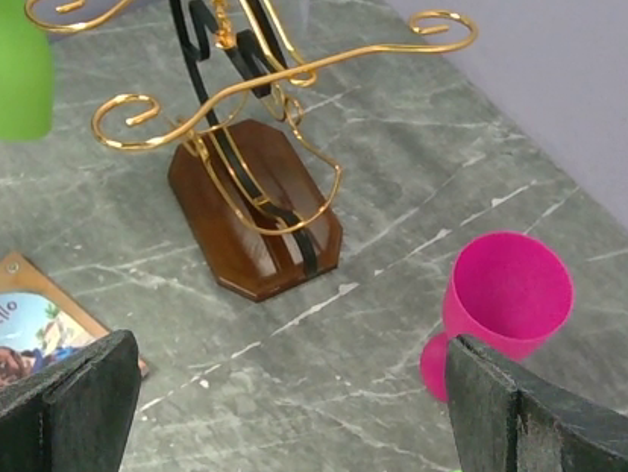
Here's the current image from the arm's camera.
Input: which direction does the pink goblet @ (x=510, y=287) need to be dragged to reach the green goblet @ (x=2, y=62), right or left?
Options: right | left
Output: left
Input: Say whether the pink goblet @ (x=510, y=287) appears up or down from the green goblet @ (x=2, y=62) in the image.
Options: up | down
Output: down
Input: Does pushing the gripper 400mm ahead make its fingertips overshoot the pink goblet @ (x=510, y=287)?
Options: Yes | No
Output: Yes
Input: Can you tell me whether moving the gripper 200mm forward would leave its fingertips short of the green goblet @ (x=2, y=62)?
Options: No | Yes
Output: Yes
